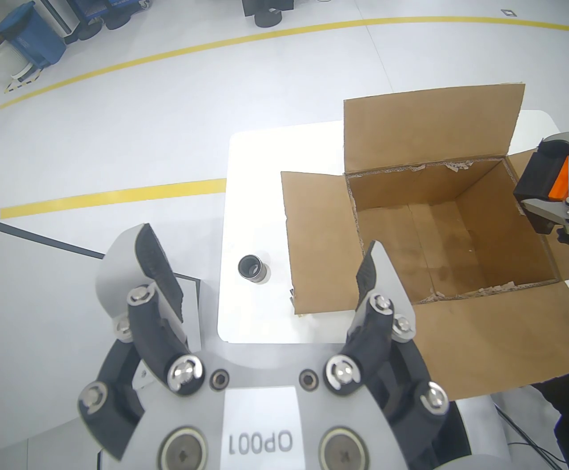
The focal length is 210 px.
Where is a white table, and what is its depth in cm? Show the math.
Pixel: (253, 186)
Edge pixels: (282, 127), (286, 343)
Size in the image = sqrt((286 - 282)^2 + (343 - 127)^2) = 216 px
Actual size ≈ 58.4 cm
Depth = focal length * actual size / size in the image = 210 * 58.4 / 216 = 56.8 cm
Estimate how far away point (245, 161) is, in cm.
61.8
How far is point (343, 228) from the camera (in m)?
0.34
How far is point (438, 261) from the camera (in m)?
0.46
